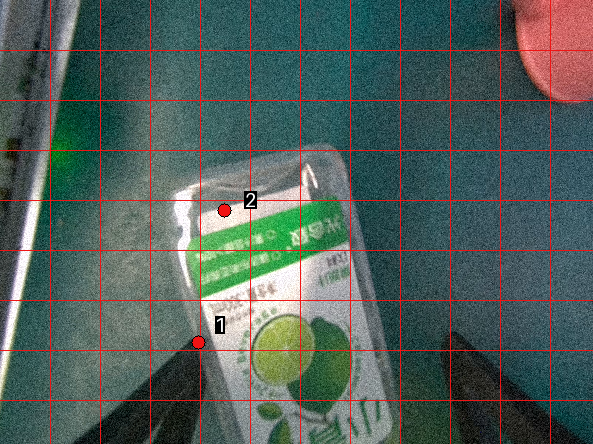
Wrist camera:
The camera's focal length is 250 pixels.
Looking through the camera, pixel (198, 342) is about 9.1 cm away.
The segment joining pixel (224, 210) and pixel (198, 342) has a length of 4.3 cm.
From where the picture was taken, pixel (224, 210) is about 8.5 cm away.
